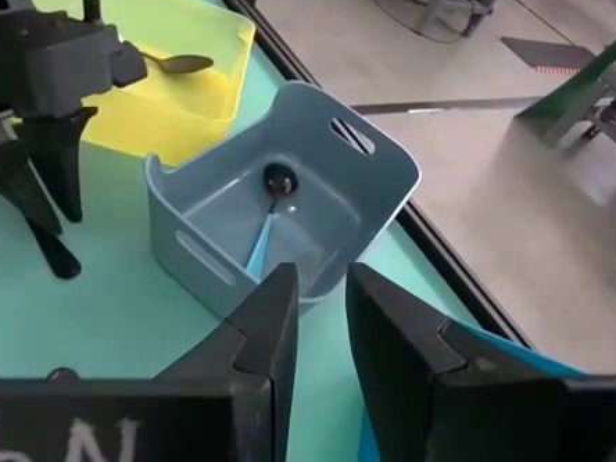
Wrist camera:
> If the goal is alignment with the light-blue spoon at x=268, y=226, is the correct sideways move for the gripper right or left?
left
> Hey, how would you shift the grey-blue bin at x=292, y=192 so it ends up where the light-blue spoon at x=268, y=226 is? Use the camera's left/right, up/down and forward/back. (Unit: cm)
left by 2.0, then down by 3.0, then back by 3.4
